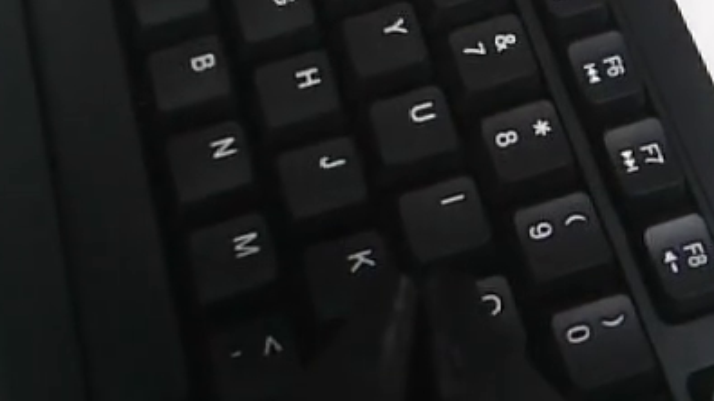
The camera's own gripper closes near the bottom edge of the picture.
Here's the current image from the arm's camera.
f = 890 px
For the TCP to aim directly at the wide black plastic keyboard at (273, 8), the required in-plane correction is 2.7 centimetres left and 3.5 centimetres up.
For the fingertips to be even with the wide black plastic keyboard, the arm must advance 7.5 centimetres.
